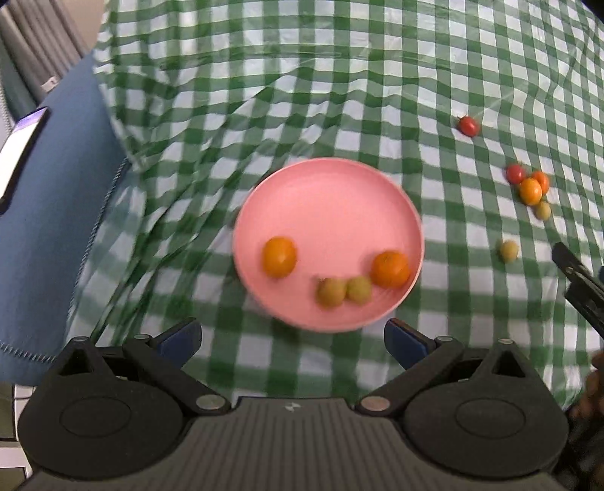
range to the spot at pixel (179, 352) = 0.108 meters
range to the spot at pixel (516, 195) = 0.313 meters
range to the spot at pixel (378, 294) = 0.269 meters
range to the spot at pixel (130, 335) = 0.263 meters
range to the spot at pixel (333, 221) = 0.310 meters
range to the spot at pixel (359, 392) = 0.237 meters
